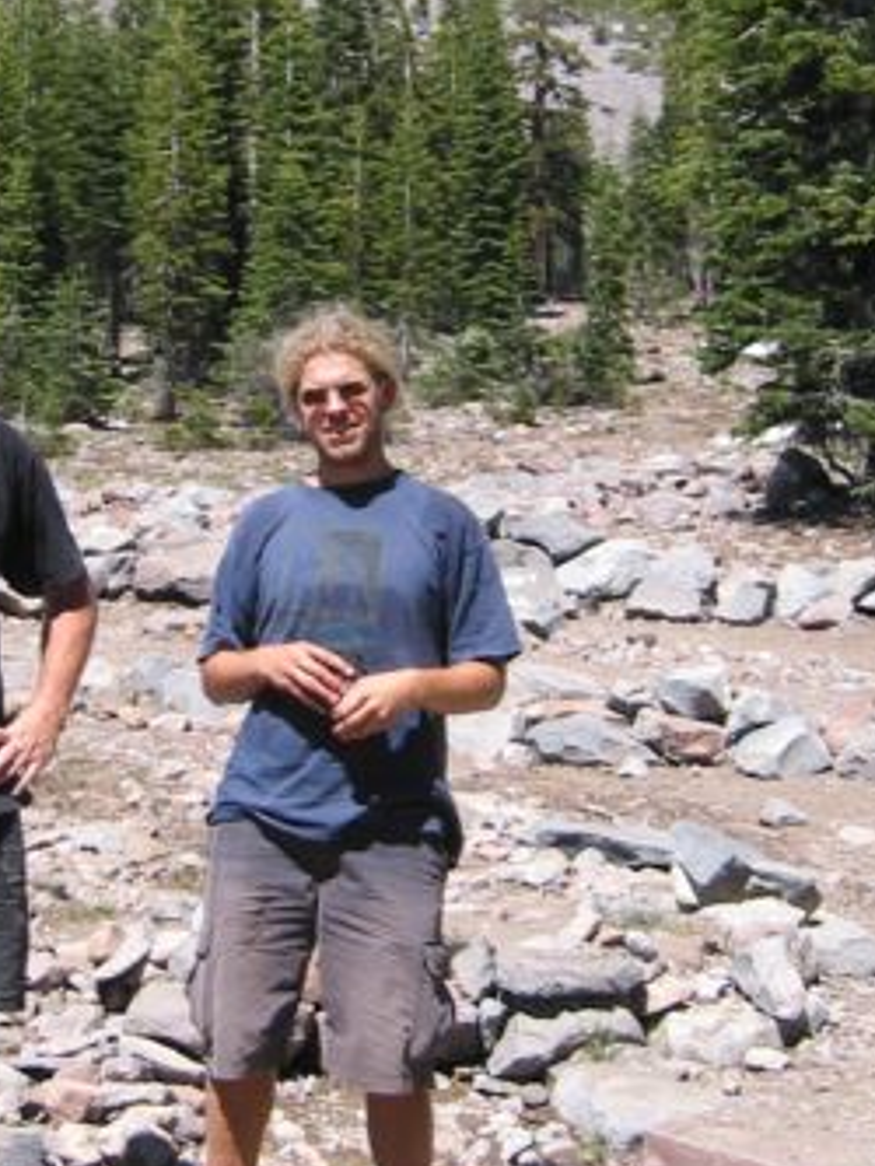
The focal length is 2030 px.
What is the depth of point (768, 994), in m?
6.062
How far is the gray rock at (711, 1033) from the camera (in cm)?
586.3
